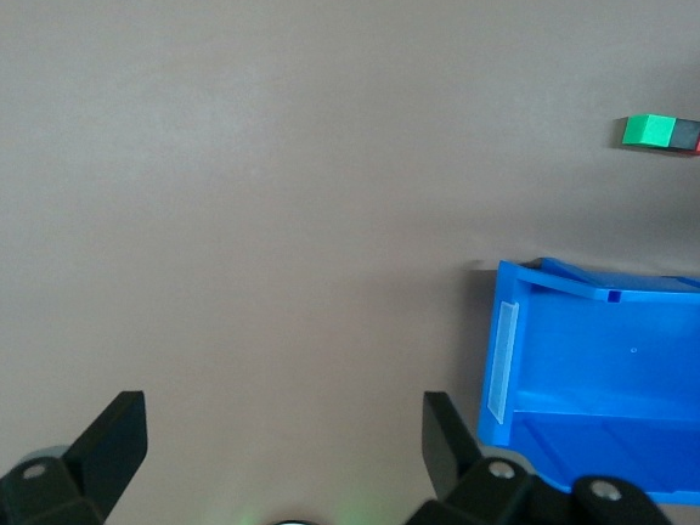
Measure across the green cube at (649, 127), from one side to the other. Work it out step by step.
True span ~ 3.7 cm
Opposite edges: (647, 146), (651, 114)
Apparent span = sqrt((651 - 647)**2 + (146 - 114)**2) = 32 px
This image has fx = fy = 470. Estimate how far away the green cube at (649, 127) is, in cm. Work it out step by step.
Distance from the camera = focal length * true span / apparent span = 470 * 3.7 / 32 = 54.3 cm
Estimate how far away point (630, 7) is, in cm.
55.8
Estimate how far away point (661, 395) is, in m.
0.644
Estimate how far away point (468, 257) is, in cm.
62.0
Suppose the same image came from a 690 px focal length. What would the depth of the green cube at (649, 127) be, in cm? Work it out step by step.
Distance from the camera = focal length * true span / apparent span = 690 * 3.7 / 32 = 79.8 cm
